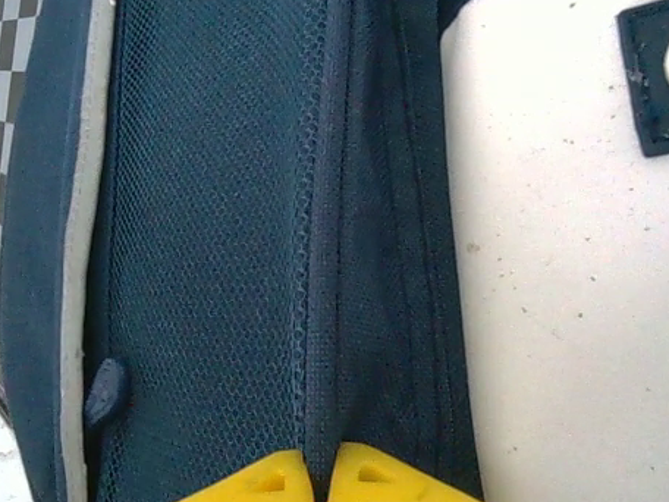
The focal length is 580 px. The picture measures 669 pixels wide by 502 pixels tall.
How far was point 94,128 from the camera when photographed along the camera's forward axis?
0.14m

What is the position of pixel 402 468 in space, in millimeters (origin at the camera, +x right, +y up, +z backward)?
(10, -31, -82)

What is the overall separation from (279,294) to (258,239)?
0.041ft

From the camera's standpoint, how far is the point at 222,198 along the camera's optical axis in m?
0.12

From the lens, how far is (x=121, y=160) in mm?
140

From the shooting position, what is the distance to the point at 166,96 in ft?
0.44

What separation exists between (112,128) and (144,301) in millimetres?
45

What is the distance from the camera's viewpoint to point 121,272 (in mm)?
137

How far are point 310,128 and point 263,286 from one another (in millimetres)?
31

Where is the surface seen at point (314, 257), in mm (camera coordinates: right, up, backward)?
(-3, -1, -94)

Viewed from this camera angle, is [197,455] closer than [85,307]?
Yes

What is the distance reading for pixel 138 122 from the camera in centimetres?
13.8

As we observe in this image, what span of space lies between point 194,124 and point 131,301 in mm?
44

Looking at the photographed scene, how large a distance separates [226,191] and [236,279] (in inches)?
0.76

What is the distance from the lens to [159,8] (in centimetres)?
13.7

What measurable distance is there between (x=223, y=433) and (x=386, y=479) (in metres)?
0.04

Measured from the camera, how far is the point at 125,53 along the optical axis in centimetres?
14.1

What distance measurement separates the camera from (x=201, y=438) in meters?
0.11

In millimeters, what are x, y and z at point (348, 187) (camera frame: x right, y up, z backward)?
(2, 11, -99)
